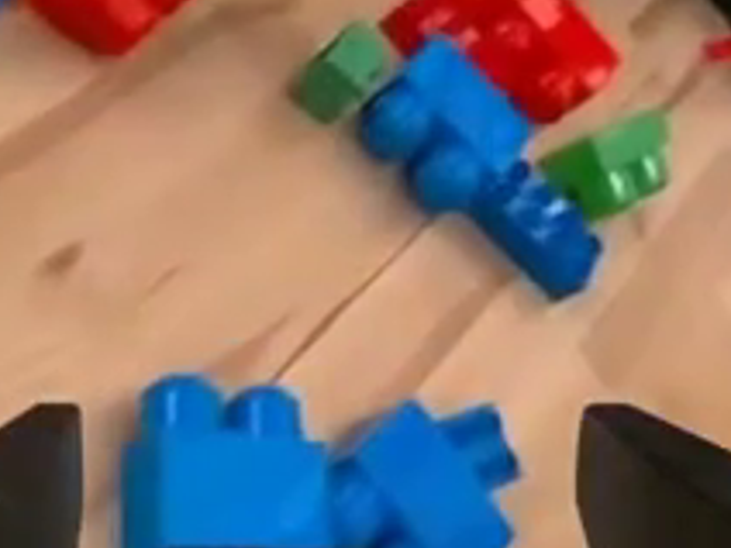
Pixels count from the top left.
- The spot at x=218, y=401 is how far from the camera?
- 373mm
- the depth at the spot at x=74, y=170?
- 401mm
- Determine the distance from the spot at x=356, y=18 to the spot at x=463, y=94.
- 67mm
